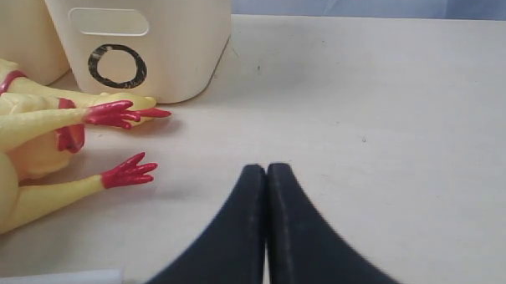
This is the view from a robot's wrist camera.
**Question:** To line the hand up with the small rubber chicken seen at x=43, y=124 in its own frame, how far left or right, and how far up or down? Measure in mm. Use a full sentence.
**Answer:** The gripper should go 169 mm to the left and 70 mm down.

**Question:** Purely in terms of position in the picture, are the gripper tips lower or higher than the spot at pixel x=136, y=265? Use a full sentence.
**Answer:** The gripper tips are higher in the picture.

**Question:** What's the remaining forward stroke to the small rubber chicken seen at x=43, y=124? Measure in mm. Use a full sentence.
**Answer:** Ignoring sideways offset, the small rubber chicken seen at x=43, y=124 is ahead of the fingertips along the tool axis by 191 mm.

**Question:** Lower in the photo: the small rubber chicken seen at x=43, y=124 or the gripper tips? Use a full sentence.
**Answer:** In the photo, the gripper tips appear lower than the small rubber chicken seen at x=43, y=124.

